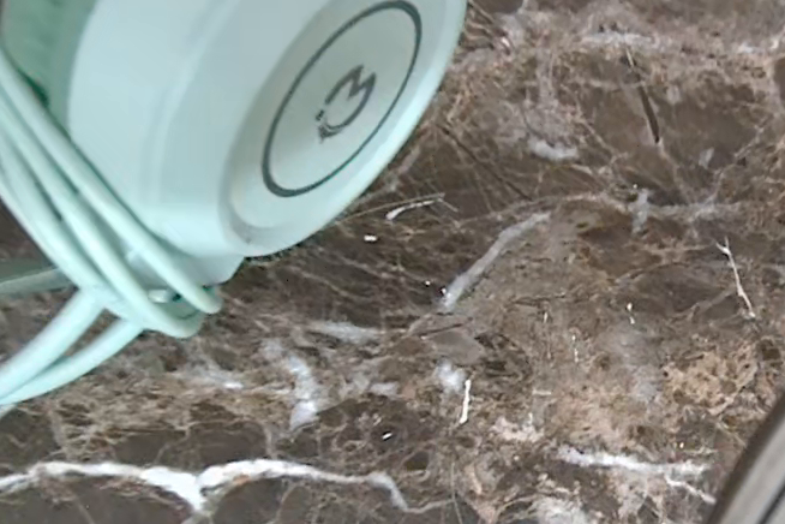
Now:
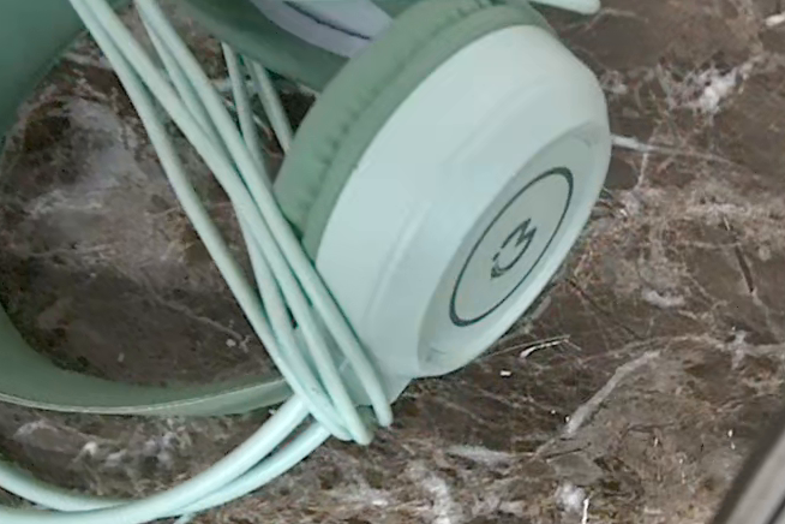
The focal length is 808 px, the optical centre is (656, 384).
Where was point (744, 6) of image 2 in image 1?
out of view
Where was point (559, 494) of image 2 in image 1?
[438, 375]
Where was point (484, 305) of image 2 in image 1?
[318, 171]
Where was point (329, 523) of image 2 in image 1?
[176, 408]
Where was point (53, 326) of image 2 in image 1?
out of view
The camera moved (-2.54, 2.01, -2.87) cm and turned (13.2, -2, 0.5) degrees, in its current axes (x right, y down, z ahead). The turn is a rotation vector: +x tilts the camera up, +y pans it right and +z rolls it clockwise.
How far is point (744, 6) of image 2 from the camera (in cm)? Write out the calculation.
In image 1: out of view, so can't triangulate
Depth by eye ≈ 30.7 cm
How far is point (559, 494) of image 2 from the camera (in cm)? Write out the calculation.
In image 1: (438, 375)
Lens distortion: small
Without the rotation = (438, 375) rotated by (-13.2, 2, -0.5) degrees = (464, 565)
Parallax in x = 464 − 559 = -95 px
Pixels from centre = 464 − 656 = -192 px
Depth = (focal length × move right − pixels from centre × move ahead) ÷ parallax = (808 × (-2.54) − (-192) × (-2.87)) ÷ (-95) = (-2052.32 − 551.04) ÷ (-95) = -2603.36 ÷ (-95) = 27.4 cm
